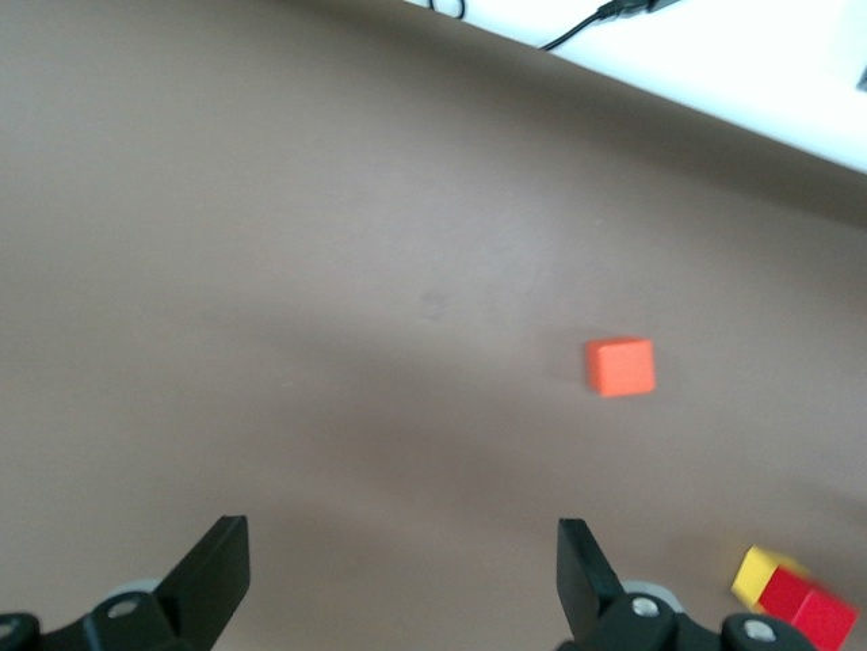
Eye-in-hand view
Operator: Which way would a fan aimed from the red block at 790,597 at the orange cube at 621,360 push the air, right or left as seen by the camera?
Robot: left
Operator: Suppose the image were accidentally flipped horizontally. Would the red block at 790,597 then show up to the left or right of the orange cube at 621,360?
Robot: left
